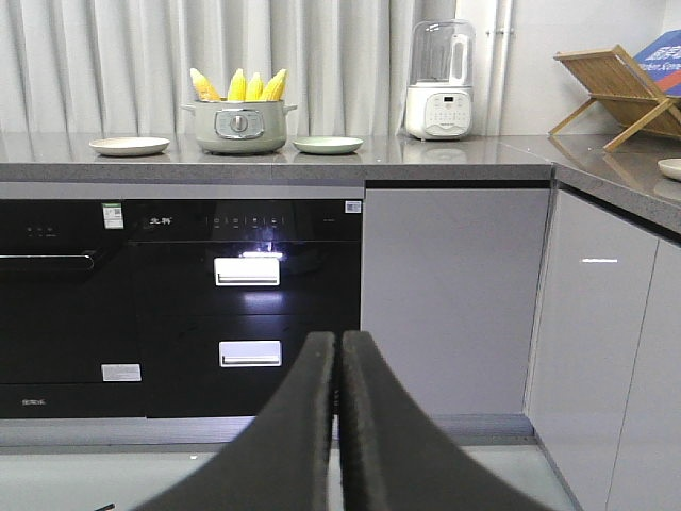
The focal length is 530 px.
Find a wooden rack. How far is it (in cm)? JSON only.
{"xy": [618, 89], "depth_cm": 153.8}
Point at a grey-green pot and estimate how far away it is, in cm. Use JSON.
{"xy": [239, 129], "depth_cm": 130.7}
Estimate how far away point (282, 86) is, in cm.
139.2
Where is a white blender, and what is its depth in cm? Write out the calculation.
Pixel: (441, 85)
Edge pixels: (409, 79), (472, 80)
Apparent size = sqrt((472 - 409)^2 + (80 - 79)^2) = 63 px
Real size: about 21.4 cm
Distance = focal length * real size / apparent size = 530 * 21.4 / 63 = 180.0 cm
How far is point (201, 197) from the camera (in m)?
1.28
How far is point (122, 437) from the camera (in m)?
1.49
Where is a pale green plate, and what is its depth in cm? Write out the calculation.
Pixel: (329, 145)
Edge pixels: (294, 145), (361, 145)
Apparent size = 361 - 294 = 67 px
Real size: about 17.7 cm
Distance = focal length * real size / apparent size = 530 * 17.7 / 67 = 140.0 cm
